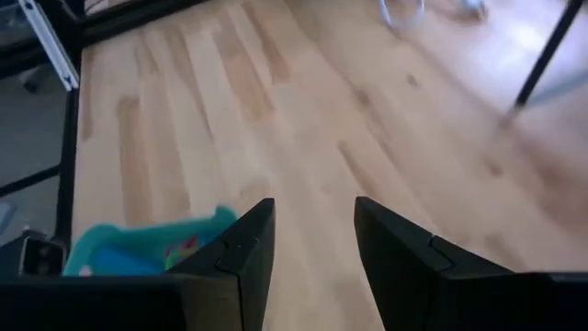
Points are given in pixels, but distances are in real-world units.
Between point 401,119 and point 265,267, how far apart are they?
1.008ft

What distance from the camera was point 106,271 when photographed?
0.265 metres

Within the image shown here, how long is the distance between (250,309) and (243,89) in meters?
0.381

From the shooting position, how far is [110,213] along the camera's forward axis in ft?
1.143

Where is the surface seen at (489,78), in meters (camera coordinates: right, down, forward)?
(0.239, -0.102, 0.361)

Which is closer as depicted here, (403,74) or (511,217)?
(511,217)

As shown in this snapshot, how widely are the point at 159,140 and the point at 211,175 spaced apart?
0.335ft

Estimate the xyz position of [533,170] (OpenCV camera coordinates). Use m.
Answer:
(0.238, 0.007, 0.294)

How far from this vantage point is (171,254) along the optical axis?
287 millimetres

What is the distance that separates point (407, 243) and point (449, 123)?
312mm

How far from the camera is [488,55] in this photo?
380 mm

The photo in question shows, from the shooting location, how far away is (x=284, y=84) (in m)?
0.413

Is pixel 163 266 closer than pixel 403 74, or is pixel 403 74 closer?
pixel 163 266

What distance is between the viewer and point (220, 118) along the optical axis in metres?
0.399

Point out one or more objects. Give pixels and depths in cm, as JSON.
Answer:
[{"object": "teal tray", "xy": [152, 248], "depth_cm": 29.2}]

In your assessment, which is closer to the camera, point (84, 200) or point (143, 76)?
point (84, 200)

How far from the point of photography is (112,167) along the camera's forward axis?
38.5 centimetres

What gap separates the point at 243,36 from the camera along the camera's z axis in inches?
19.11
